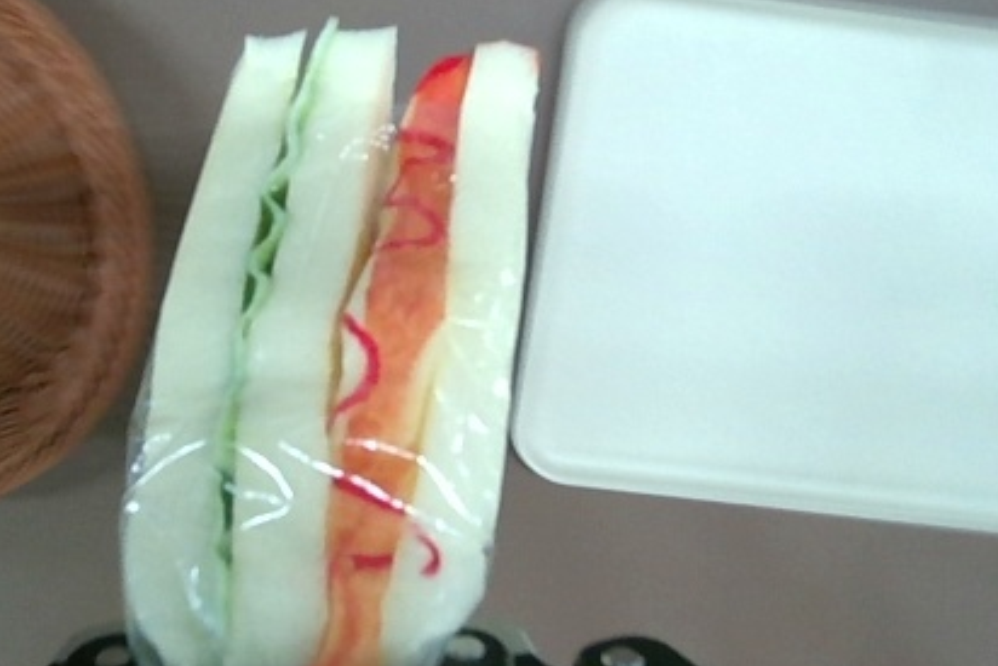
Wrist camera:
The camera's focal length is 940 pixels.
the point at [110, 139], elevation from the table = 0.06 metres
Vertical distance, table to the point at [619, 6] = 0.00 metres
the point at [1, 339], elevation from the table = 0.02 metres
